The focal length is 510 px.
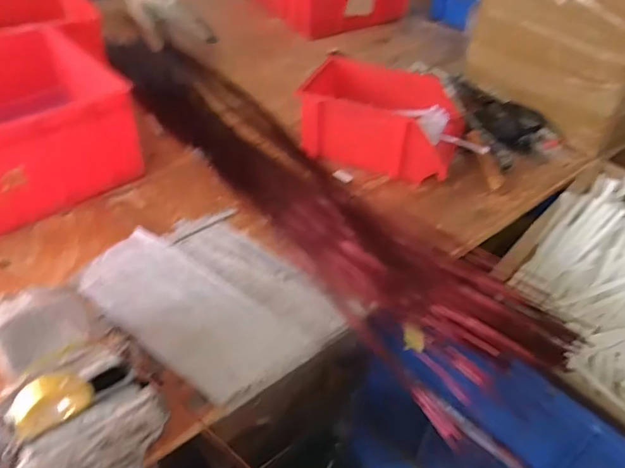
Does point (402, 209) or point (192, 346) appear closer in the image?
point (192, 346)

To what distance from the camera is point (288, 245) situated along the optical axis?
68.4 cm

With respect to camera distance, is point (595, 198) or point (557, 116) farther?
point (557, 116)

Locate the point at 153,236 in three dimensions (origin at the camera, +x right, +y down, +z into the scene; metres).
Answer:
(-0.211, 0.004, 0.680)

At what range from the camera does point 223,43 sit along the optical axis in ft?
3.616

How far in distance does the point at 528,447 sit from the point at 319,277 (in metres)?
0.384

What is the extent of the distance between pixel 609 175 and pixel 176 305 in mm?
661

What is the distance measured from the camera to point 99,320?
22.74 inches

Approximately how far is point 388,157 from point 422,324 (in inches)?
10.77

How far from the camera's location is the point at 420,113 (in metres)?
0.844

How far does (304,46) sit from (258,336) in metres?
0.800

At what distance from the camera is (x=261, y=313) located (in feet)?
1.967

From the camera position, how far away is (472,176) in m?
0.797

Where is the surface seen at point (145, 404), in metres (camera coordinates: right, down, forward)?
(-0.124, 0.126, 0.379)

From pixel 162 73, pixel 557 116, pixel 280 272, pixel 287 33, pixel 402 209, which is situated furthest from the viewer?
pixel 287 33

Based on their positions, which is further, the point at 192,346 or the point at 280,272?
the point at 280,272

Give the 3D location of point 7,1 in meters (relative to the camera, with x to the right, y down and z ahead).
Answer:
(-0.605, -0.461, 1.014)

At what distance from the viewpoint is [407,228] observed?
27.80 inches

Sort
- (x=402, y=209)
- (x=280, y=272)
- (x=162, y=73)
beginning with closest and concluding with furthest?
(x=280, y=272) → (x=402, y=209) → (x=162, y=73)

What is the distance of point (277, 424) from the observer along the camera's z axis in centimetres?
121.7

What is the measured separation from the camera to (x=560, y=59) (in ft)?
2.717

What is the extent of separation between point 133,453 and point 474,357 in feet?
1.237

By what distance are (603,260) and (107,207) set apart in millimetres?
729
